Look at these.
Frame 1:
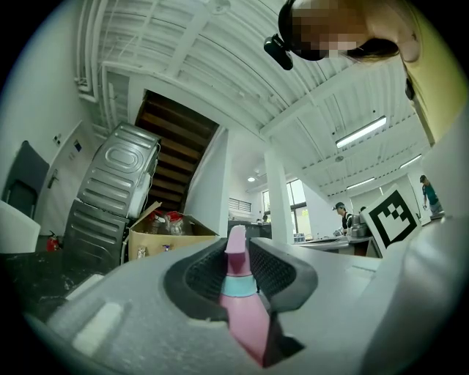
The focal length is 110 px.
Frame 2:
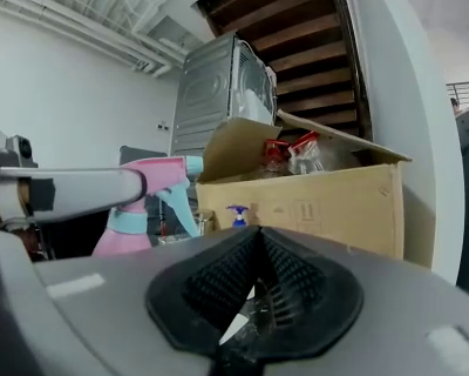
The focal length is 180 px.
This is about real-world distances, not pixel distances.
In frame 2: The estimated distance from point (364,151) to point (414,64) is 0.36 m.
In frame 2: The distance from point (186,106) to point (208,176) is 0.65 m.
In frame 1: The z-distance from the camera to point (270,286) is 0.06 m.
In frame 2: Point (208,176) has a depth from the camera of 0.61 m.
